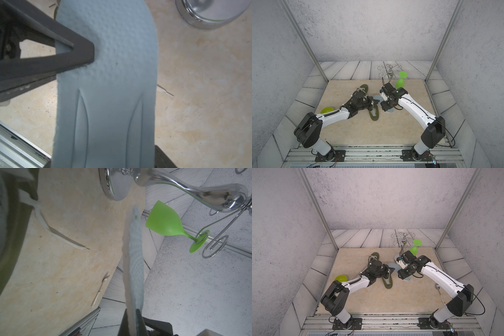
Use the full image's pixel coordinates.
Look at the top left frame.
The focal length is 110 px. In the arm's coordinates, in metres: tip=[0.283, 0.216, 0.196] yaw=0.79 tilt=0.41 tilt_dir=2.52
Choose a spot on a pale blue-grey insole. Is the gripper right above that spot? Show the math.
Pale blue-grey insole: pixel (107, 84)
Where the gripper would land: (116, 99)
Offset right in the image ≈ -0.002 m
Offset up in the image ≈ 0.050 m
Image right, in the arm's axes = (cos(yaw), sin(yaw)) = (cos(0.79), sin(0.79)) = (0.704, 0.710)
Image up, in the arm's axes = (-sin(yaw), cos(yaw)) = (-0.710, 0.704)
Move = offset right × image right + offset up × image up = -0.002 × (0.704, 0.710) + 0.050 × (-0.710, 0.704) = (-0.037, 0.034) m
Goal = tip + move = (0.283, 0.216) + (-0.037, 0.034) = (0.246, 0.250) m
Length of the move = √((-0.037)² + 0.034²) = 0.050 m
Lined up (within 0.02 m)? 0.050 ≥ 0.02, so no
